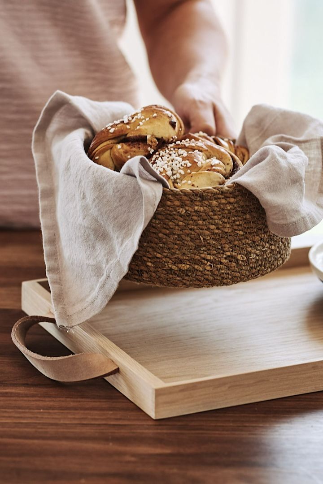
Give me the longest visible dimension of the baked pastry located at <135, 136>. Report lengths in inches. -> 4.4 inches.
